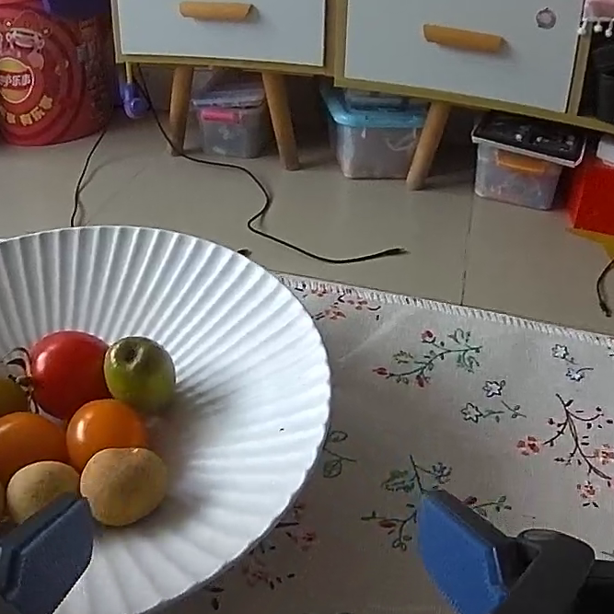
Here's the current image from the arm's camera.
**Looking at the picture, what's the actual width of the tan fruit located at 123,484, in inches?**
Close to 1.1 in.

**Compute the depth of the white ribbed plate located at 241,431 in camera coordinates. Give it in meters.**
Depth: 0.237 m.

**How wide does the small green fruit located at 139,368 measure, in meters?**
0.026 m or so.

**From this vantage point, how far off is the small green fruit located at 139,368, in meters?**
About 0.241 m from the camera.

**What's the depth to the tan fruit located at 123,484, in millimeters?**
It's roughly 205 mm from the lens.

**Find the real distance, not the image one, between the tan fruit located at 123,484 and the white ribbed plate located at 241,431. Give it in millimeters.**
Around 49 mm.

